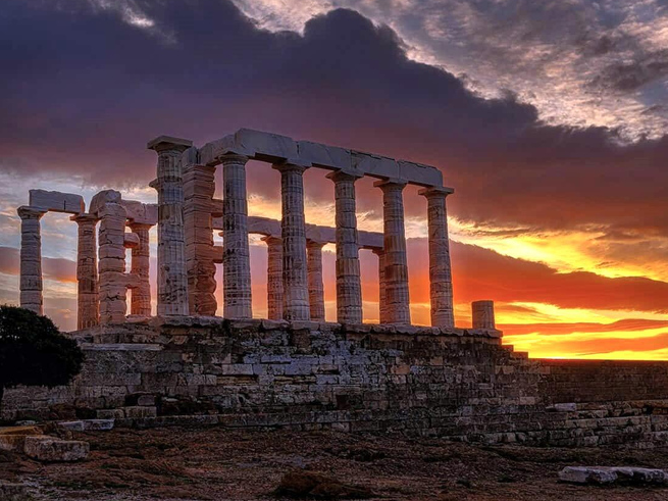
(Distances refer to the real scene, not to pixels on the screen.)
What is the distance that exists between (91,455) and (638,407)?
23.1 metres

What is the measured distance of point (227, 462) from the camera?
14.9 m

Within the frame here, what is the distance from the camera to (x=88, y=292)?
3496 cm

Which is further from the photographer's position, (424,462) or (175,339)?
(175,339)

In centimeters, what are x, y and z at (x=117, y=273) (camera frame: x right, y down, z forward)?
(-898, 97, 3426)

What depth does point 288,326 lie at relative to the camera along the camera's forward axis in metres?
25.3

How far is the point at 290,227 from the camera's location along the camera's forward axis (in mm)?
29343

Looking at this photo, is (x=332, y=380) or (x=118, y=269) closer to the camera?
(x=332, y=380)

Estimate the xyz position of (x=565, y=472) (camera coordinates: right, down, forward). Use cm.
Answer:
(427, 410, 1512)

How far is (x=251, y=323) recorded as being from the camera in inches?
966

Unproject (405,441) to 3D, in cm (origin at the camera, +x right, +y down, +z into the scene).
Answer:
(174, 464, 2001)

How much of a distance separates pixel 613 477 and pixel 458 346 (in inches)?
603

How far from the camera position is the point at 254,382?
23.9m

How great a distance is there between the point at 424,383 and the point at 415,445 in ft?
29.6

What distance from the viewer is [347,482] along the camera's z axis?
1304 cm

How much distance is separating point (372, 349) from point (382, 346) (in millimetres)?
476

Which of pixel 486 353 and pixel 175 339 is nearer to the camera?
pixel 175 339

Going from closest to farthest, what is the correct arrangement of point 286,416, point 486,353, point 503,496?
point 503,496 → point 286,416 → point 486,353

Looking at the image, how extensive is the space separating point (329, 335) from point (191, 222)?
704 cm

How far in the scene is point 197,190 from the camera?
29513 millimetres

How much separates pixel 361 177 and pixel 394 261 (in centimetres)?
373

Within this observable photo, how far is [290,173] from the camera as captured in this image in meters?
29.5

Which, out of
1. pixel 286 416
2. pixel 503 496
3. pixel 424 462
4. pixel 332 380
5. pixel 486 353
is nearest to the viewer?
pixel 503 496
